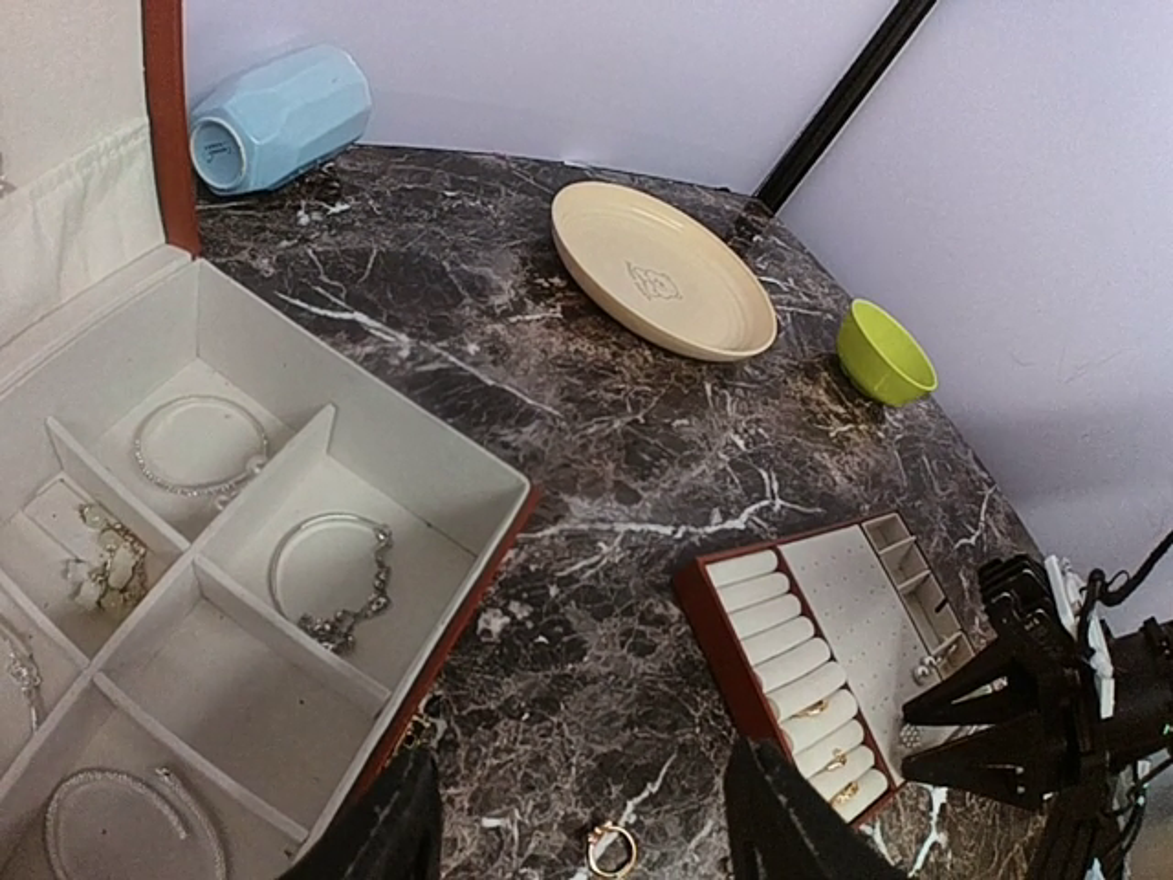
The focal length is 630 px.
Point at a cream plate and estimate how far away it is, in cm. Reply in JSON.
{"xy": [642, 257], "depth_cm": 49.3}
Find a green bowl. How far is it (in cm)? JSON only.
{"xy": [889, 367], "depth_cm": 49.5}
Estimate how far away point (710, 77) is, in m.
0.594
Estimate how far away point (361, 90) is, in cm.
35.5
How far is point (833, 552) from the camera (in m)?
0.345
